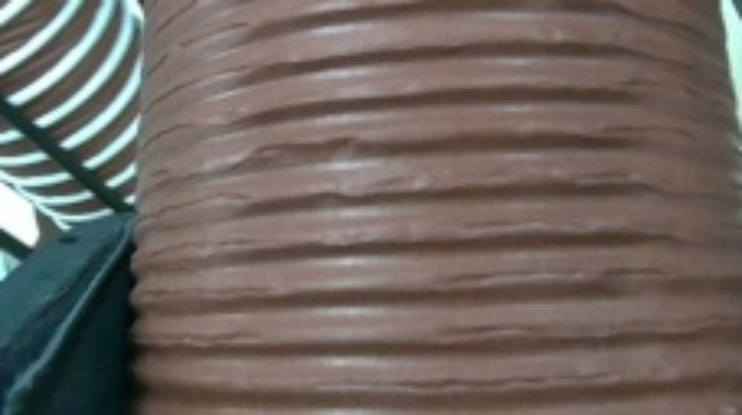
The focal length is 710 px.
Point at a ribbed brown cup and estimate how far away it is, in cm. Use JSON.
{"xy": [452, 315], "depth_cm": 5.9}
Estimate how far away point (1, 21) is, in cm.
22.8
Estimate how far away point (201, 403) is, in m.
0.07
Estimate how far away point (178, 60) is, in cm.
7.5
